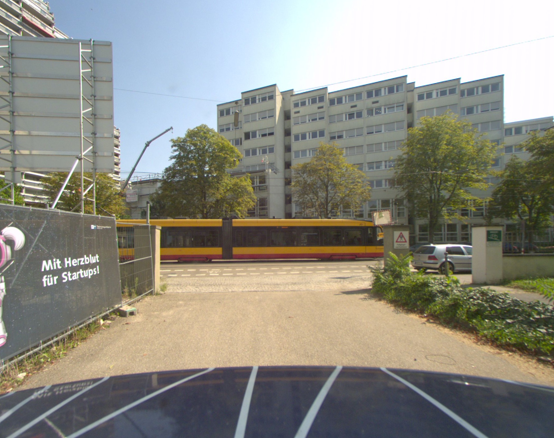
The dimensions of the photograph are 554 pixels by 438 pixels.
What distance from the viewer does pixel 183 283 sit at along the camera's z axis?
10385 millimetres

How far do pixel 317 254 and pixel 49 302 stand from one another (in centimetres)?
1747

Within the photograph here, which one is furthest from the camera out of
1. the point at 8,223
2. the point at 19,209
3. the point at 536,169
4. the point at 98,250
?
the point at 19,209

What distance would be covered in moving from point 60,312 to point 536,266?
12.4 m

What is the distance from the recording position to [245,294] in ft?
25.2

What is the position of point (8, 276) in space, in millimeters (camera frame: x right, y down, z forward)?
(-3118, 663, 2570)

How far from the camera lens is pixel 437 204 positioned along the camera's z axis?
29.8 metres

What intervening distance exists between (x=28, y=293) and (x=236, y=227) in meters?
15.8

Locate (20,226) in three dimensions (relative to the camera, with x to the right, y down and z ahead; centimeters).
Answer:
(-317, 9, 280)

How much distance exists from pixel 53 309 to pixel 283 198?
38913 millimetres

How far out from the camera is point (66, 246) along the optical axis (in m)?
3.54

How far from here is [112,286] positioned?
14.9 feet

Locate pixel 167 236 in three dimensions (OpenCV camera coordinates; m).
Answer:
(-8.12, 1.27, 17.64)

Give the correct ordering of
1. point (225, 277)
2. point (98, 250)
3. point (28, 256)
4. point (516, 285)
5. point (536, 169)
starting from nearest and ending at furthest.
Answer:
point (28, 256) → point (98, 250) → point (516, 285) → point (225, 277) → point (536, 169)

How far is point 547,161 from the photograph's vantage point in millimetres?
13708

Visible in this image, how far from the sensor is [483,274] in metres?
8.15

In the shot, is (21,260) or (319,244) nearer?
(21,260)

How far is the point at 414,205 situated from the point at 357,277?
27555 millimetres

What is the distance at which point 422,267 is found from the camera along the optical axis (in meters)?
12.4

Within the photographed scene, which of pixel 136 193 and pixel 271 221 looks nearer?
pixel 271 221

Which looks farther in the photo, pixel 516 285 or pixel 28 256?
pixel 516 285

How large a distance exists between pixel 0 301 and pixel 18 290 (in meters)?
0.24

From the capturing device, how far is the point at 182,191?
24364 mm
